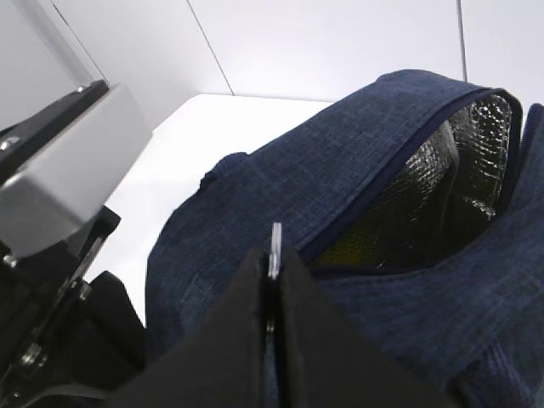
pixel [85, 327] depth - 0.157 m
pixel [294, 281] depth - 0.097 m
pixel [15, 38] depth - 0.885 m
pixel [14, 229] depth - 0.102 m
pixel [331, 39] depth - 0.536 m
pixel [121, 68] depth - 0.963 m
